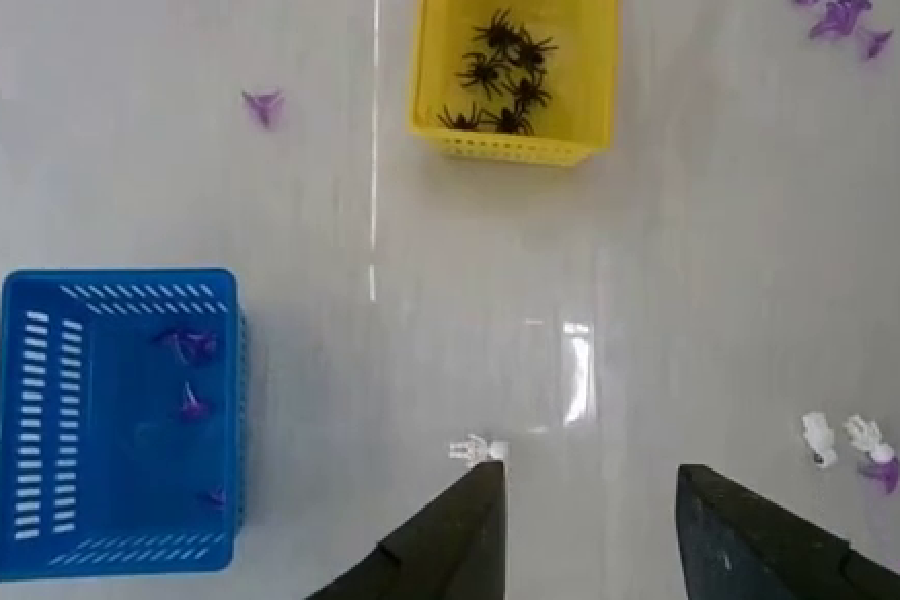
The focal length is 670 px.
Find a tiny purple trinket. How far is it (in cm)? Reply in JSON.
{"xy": [261, 101], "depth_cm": 40.8}
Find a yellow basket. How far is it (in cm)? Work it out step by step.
Position in the image: (576, 75)
Endpoints: (411, 83), (615, 83)
Size in pixels = 615 − 411 = 204 px
Actual size ≈ 11.6 cm
Distance from the camera = focal length × actual size ÷ size in pixels = 670 × 11.6 ÷ 204 = 38.1 cm
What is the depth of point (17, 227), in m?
0.388
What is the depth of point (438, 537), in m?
0.077
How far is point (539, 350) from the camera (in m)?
0.409
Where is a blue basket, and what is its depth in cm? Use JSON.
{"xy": [120, 461], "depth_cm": 37.6}
